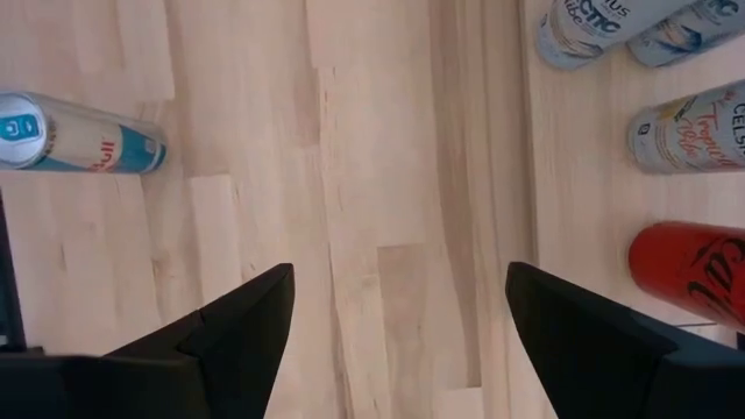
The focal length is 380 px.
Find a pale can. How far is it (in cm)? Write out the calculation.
Position in the image: (687, 133)
Opposite edges: (685, 97), (688, 172)
Span in pixels = √((688 - 685)² + (172 - 97)²) = 75 px
Real span ≈ 5.2 cm
Depth = focal length · real span / span in pixels = 380 · 5.2 / 75 = 26.3 cm
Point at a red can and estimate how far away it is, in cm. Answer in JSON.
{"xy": [687, 256], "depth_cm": 25.4}
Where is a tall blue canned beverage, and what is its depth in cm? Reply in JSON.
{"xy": [61, 137], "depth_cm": 24.7}
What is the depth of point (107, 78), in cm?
36.8
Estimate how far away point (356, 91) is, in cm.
36.1
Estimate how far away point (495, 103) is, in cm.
35.6
